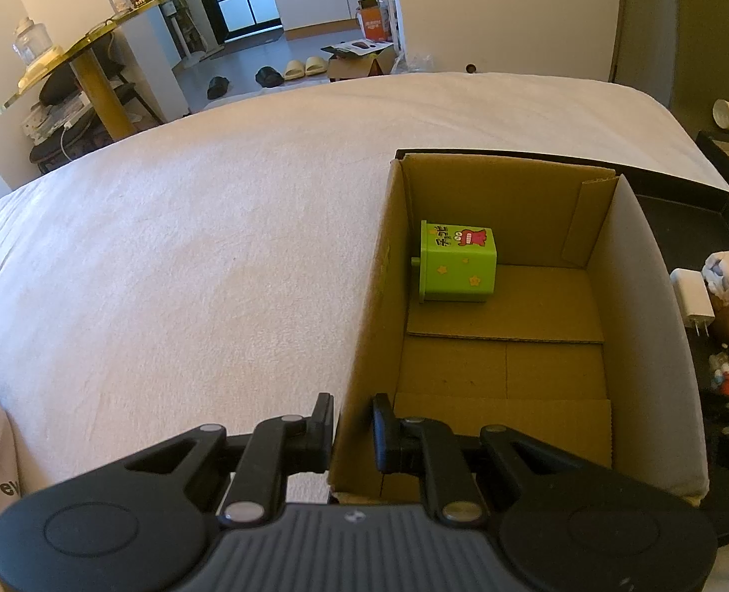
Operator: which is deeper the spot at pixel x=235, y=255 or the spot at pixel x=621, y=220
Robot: The spot at pixel x=235, y=255
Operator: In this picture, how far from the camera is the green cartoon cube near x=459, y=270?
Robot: 22.1 centimetres
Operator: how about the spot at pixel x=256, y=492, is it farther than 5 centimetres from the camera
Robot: Yes
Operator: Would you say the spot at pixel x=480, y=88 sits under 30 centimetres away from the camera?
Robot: No
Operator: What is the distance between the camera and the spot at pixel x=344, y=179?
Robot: 36.8 centimetres
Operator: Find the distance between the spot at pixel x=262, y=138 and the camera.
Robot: 45.1 centimetres
